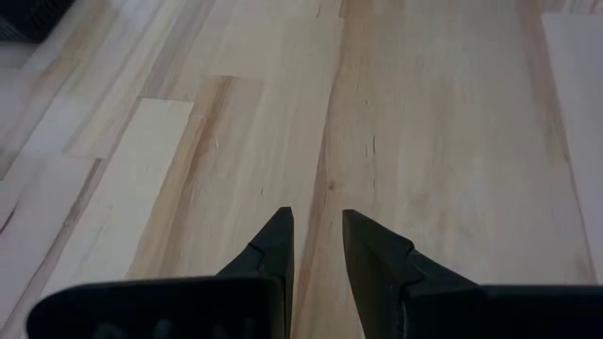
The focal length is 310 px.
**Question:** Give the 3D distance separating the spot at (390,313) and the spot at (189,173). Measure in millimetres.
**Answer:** about 152 millimetres

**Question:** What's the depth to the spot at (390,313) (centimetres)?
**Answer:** about 7.0 centimetres

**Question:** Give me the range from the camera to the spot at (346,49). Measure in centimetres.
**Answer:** about 22.1 centimetres

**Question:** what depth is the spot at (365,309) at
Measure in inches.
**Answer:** about 3.4 inches

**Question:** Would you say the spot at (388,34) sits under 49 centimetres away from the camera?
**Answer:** yes

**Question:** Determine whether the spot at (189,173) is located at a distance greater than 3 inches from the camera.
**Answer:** yes

